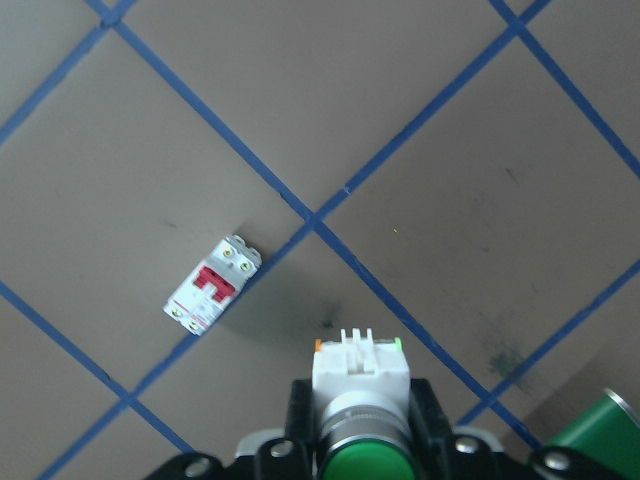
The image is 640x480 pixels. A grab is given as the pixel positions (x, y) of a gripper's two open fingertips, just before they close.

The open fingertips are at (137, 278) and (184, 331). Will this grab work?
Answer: No

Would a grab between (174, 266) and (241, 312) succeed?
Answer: Yes

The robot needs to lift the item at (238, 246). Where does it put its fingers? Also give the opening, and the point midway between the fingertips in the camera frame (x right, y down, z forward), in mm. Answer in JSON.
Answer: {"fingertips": [[190, 257], [243, 301]], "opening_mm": 59, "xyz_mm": [-94, 37, 400]}

